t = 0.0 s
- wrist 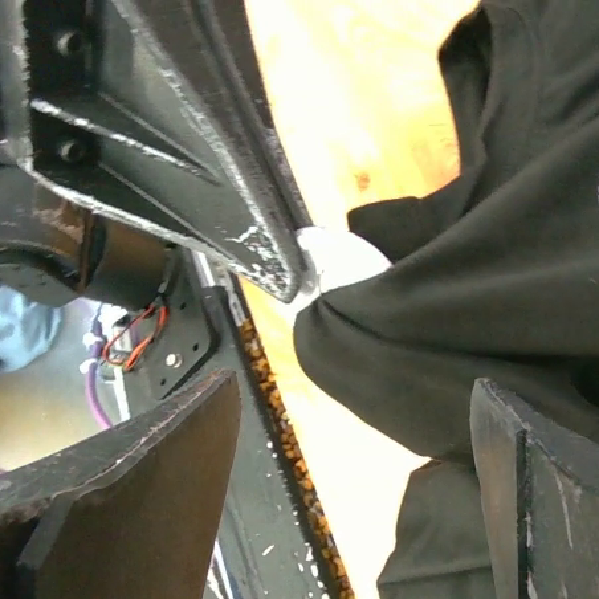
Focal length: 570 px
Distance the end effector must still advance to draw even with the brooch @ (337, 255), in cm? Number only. 2.7
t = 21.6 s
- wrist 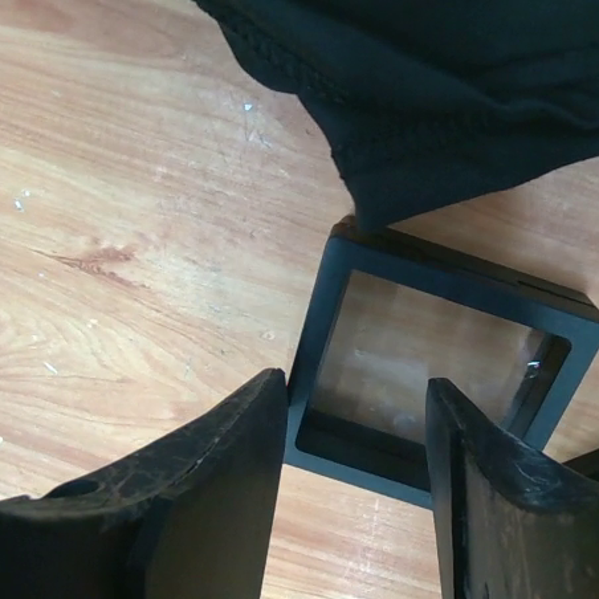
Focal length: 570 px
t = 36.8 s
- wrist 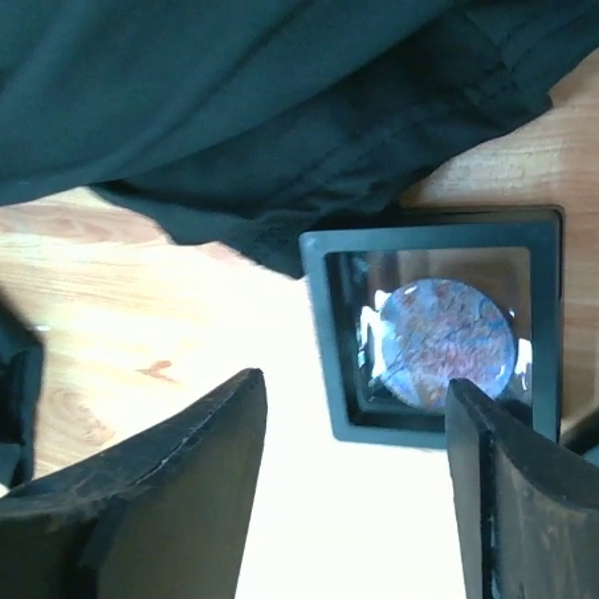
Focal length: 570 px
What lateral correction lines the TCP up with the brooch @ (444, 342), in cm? right by 2.6
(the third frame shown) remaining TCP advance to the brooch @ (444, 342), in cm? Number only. 1.8
